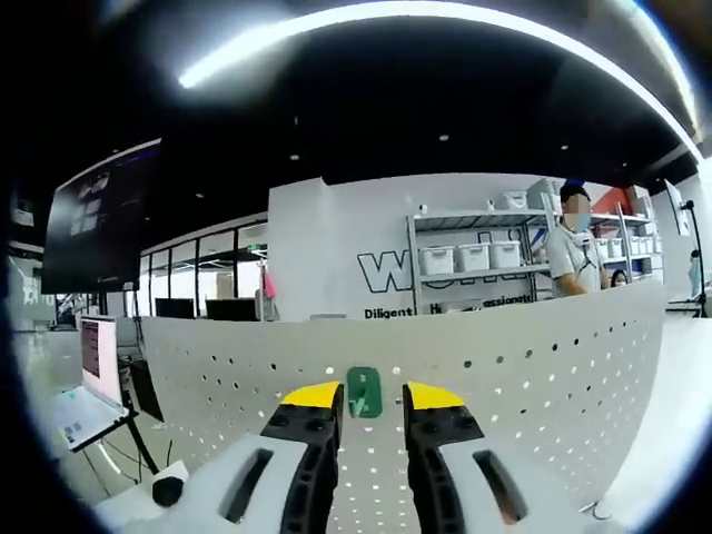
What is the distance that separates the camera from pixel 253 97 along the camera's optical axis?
158.8 centimetres

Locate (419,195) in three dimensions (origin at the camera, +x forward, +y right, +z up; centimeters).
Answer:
(267.6, 60.4, 92.9)

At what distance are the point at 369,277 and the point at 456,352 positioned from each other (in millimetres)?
2541

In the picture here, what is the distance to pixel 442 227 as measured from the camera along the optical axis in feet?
8.153

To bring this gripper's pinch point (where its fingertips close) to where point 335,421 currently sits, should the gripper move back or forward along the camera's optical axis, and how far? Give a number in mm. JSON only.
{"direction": "back", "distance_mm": 56}

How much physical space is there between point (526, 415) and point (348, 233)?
2.709 meters

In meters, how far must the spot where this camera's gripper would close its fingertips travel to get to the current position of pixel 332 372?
0.059

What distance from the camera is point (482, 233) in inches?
104.04

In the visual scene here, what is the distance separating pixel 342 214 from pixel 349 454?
278.4 cm

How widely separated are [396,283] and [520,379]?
252.9cm

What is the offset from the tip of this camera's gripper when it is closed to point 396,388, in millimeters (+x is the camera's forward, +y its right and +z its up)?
(29, 8, -30)

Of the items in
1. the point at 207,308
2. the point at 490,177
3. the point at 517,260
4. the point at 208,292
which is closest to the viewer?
the point at 517,260

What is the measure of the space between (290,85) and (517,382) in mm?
2452

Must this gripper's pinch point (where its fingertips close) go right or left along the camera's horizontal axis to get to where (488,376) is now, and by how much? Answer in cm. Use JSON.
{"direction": "right", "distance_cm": 7.7}

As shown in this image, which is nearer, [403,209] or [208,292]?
[403,209]

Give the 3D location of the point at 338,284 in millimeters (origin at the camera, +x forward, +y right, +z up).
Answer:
(2707, -357, -135)

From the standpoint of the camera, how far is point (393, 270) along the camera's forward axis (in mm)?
2676

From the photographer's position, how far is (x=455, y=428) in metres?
0.063

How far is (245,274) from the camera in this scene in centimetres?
340.3

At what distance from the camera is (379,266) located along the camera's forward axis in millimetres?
2694

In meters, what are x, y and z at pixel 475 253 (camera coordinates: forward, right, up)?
(2.047, 0.993, 0.183)

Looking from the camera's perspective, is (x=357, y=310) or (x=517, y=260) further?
(x=357, y=310)

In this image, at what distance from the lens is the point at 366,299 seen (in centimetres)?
267.3

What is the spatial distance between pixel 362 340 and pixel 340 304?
255.7 centimetres

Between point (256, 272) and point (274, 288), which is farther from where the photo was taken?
point (256, 272)

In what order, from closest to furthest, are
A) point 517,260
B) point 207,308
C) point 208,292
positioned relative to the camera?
point 517,260
point 207,308
point 208,292

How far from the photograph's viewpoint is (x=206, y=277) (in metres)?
3.573
